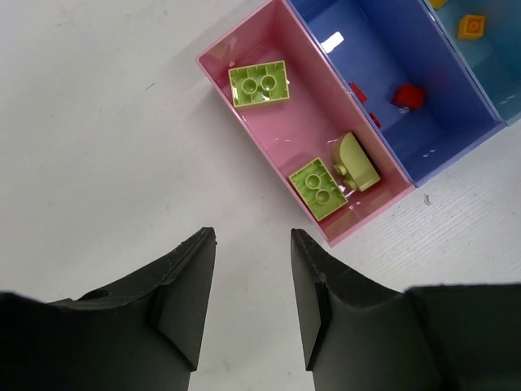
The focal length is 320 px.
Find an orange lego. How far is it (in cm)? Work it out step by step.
Location: (470, 26)
Edges: (458, 27), (483, 27)
Span in pixels = 483 − 458 = 25 px
Actual span ≈ 2.0 cm
Depth = focal length × actual span ÷ span in pixels = 320 × 2.0 ÷ 25 = 25.6 cm
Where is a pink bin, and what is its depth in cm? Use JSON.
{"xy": [244, 49], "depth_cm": 26.0}
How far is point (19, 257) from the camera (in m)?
0.316
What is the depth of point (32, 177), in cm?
30.6
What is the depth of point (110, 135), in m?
0.299
